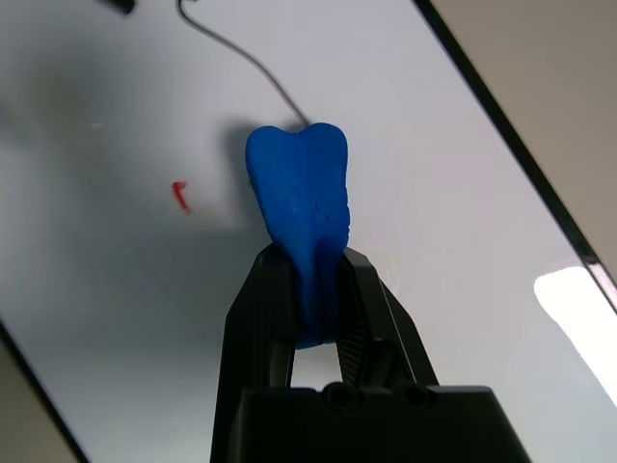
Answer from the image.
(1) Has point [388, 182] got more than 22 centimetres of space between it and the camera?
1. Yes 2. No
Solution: 2
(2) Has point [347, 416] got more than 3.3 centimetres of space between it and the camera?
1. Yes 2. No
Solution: 1
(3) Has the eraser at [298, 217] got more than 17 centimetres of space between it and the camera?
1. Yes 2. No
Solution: 2
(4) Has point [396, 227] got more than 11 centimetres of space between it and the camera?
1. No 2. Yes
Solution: 2
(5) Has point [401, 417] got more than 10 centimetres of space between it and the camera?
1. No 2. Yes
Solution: 1
